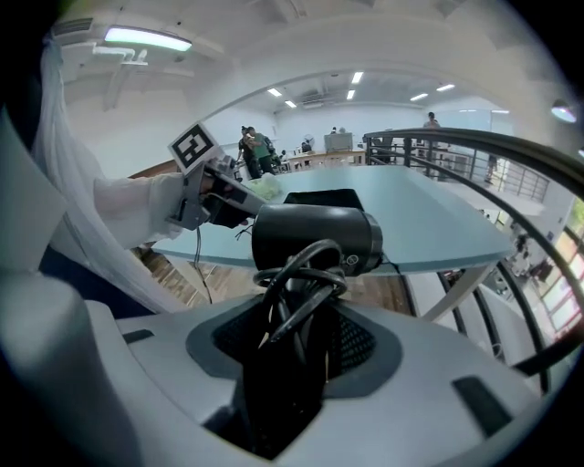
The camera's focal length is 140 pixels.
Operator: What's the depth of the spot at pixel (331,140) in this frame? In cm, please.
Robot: 176.1 cm
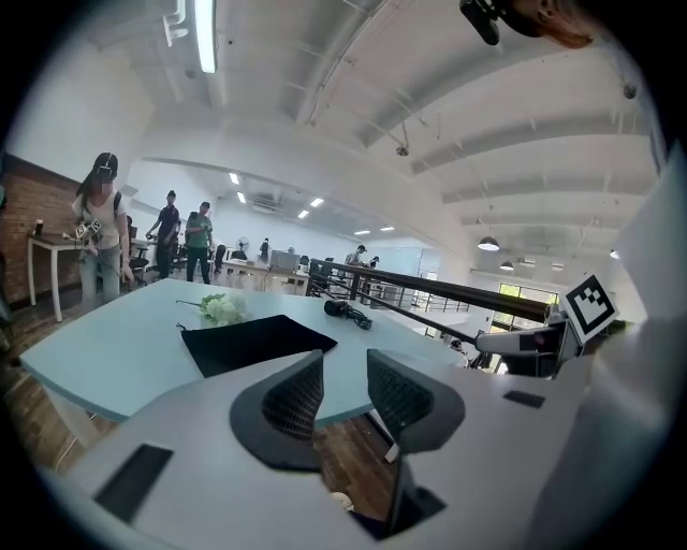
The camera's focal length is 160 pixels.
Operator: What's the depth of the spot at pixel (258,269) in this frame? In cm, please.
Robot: 196.7 cm
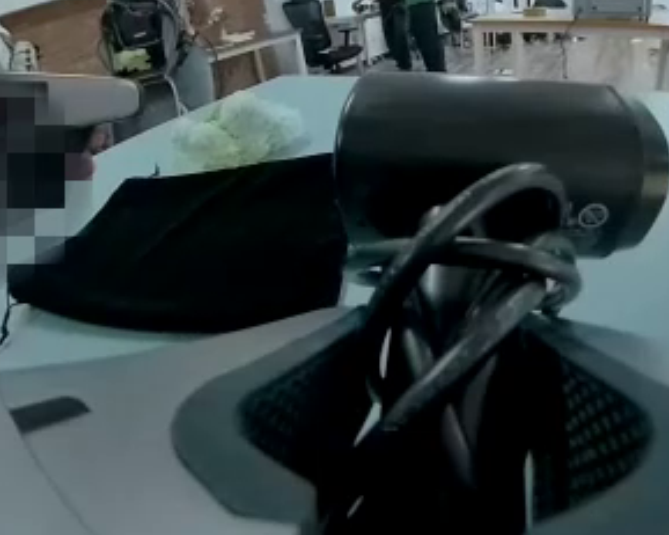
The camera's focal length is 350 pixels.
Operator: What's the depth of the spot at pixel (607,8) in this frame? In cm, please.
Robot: 98.7 cm
